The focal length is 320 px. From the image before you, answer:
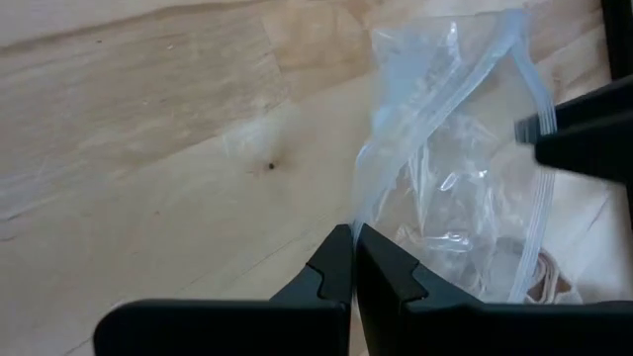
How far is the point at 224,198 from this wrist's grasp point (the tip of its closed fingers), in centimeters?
5.4

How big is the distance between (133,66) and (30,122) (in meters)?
0.035

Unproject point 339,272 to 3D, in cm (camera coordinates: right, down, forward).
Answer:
(0.4, 2.0, 6.9)

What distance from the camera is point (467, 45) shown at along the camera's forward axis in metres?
0.206

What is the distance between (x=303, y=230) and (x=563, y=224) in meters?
0.282

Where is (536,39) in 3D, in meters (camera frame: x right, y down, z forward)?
(0.181, -0.118, 0.263)

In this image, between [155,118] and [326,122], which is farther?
[326,122]

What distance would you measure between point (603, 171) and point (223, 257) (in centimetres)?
14.8

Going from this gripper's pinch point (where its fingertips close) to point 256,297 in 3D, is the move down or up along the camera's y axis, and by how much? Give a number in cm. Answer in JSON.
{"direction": "down", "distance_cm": 3.1}

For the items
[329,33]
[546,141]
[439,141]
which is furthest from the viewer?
[439,141]

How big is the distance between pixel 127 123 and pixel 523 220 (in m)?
0.257

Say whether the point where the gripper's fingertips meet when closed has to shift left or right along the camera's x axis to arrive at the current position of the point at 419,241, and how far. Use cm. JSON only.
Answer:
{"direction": "right", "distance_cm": 4.8}

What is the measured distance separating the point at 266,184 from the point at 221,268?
0.128 feet

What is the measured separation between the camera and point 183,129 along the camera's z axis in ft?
0.394

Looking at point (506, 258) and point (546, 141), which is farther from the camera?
point (506, 258)

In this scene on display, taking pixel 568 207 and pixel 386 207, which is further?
pixel 568 207

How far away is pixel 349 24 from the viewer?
160 mm

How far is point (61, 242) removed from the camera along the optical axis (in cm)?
10.2

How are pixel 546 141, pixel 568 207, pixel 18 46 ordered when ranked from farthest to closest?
pixel 568 207 > pixel 546 141 > pixel 18 46

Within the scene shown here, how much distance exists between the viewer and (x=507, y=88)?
226 mm

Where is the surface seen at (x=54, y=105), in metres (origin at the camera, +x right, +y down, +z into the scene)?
(-0.083, -0.024, 0.100)

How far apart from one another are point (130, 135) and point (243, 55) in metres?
0.054

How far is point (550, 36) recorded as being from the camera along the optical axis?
27.7 cm

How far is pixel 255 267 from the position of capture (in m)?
0.137

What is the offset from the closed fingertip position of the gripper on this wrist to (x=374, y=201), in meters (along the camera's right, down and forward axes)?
(0.019, -0.009, 0.059)

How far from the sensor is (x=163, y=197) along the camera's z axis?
0.117 m

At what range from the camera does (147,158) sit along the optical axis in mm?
114
